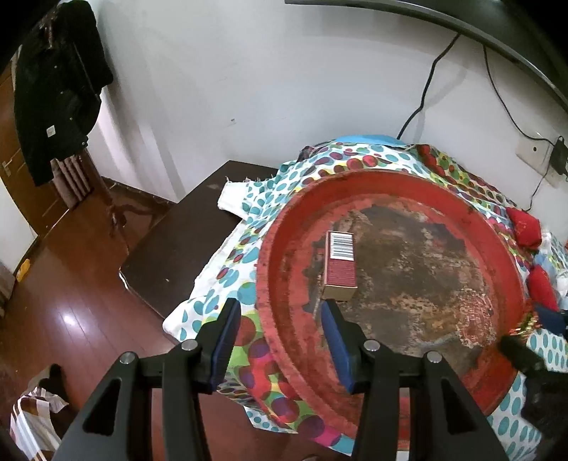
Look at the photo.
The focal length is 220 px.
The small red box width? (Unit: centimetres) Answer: approx. 2.9 centimetres
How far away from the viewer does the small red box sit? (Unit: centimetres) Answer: approx. 18.8 centimetres
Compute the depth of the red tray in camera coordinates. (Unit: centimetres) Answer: approx. 22.2 centimetres
